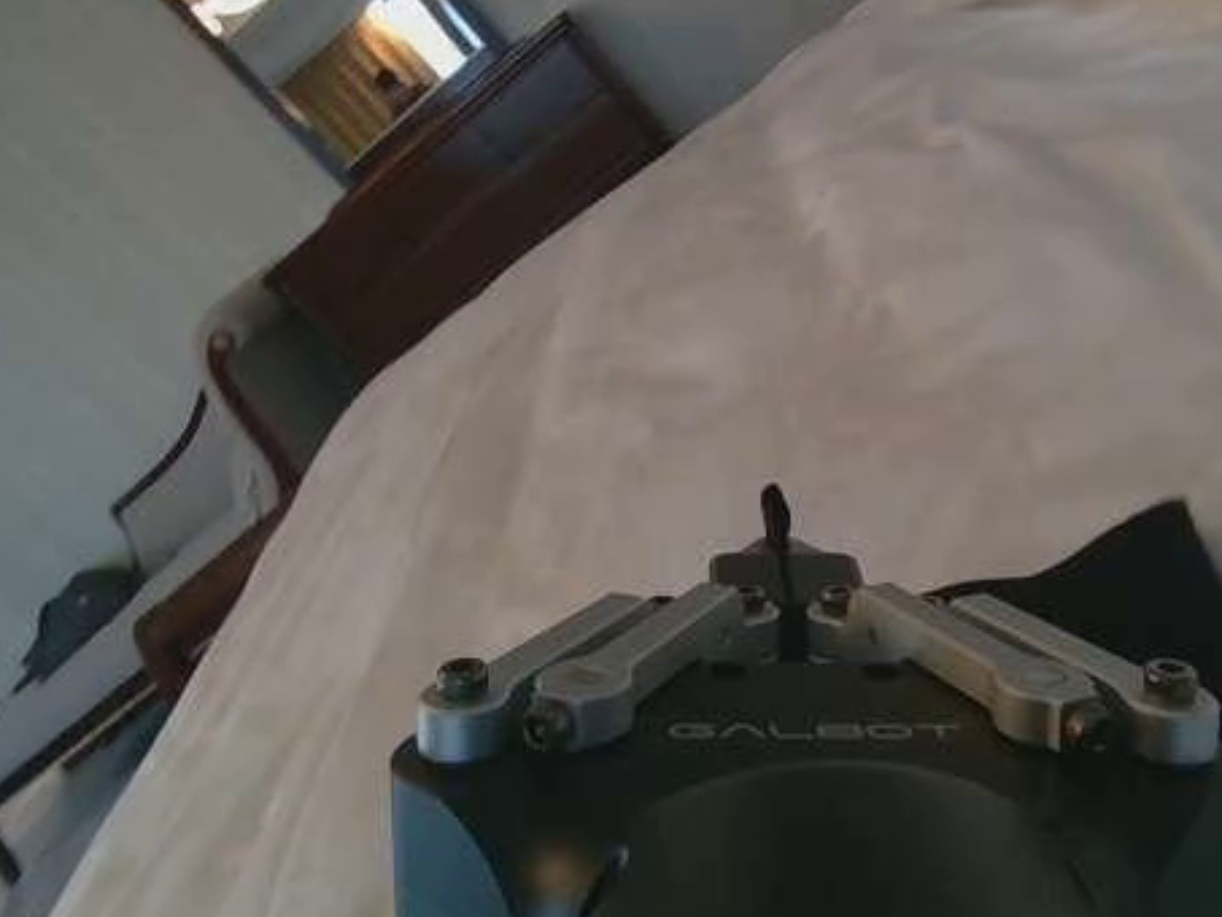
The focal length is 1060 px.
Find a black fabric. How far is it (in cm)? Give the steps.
Location: (95, 592)
Opposite edges: (22, 667), (120, 570)
Size in pixels = √((120 - 22)² + (667 - 570)²) = 138 px
Real size ≈ 44.0 cm
Depth = focal length × real size / size in pixels = 1060 × 44.0 / 138 = 338.0 cm
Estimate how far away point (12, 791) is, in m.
3.151
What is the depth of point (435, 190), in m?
2.966
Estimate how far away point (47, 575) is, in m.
3.686
